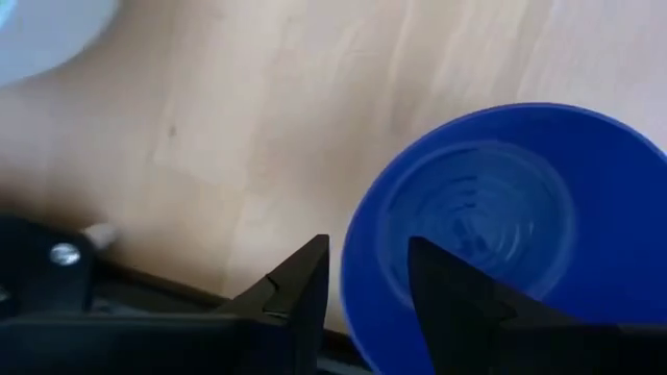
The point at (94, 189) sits 17 centimetres from the camera.
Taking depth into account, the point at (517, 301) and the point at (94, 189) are 19 centimetres apart.
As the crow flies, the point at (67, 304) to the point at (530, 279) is 22 centimetres.
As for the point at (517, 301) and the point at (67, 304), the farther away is the point at (67, 304).
